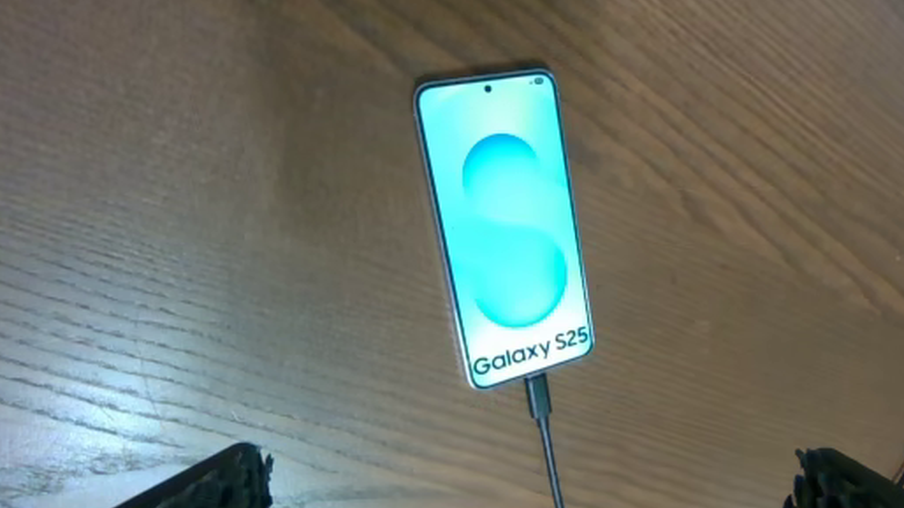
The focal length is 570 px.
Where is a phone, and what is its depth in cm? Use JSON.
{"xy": [488, 116], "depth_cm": 26.1}
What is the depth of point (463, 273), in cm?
26.8
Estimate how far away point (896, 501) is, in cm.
7.3
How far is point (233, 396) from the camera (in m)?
0.239
